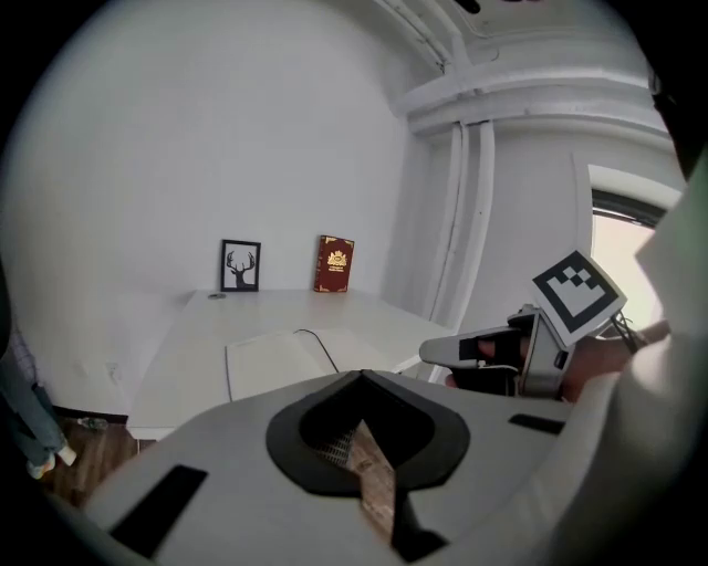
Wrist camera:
How far is the point at <353, 290> from me, looking through this camera, in m? 0.942m
Distance from camera to the point at <217, 331>: does it exceed 0.6m? Return a boolean. False
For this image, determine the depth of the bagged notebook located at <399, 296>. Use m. No bagged notebook in view
